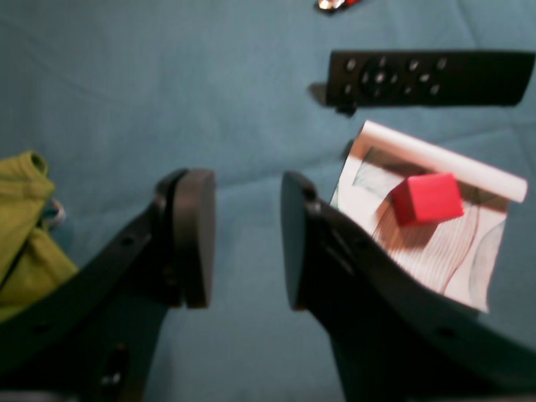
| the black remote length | 15.4 cm |
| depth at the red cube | 20.9 cm |
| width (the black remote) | 3.9 cm |
